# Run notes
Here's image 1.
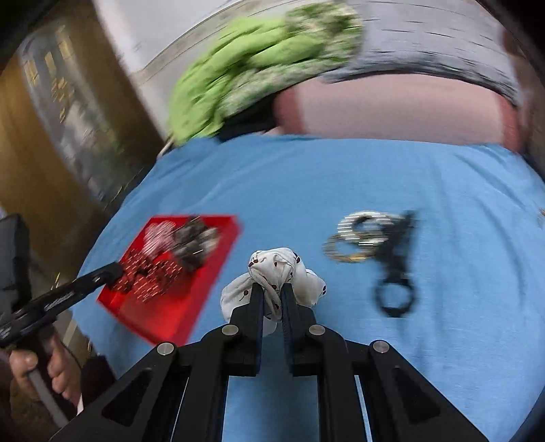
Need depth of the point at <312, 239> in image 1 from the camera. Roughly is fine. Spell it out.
Thirty centimetres.
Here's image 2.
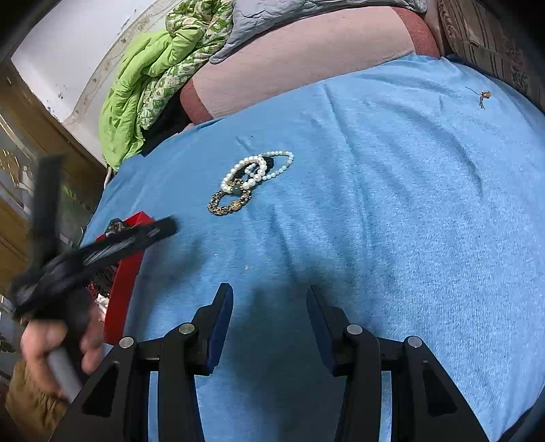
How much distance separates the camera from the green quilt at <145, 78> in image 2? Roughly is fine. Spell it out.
Fifty centimetres.
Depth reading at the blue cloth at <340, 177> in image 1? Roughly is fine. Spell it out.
Thirty-eight centimetres.
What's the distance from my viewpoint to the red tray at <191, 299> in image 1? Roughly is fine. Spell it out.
Twenty-five centimetres.
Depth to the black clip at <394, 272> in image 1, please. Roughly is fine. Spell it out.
Twenty-two centimetres.
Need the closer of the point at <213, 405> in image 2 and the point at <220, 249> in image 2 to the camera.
The point at <213, 405> in image 2.
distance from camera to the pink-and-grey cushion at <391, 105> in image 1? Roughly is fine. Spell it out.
Thirty-nine centimetres.
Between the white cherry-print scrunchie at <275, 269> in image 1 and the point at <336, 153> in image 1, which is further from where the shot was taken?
The point at <336, 153> in image 1.
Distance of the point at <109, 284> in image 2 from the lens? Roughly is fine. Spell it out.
Twenty-six centimetres.
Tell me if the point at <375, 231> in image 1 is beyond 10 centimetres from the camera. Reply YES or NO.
YES.
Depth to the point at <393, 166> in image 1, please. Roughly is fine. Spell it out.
Thirty-five centimetres.
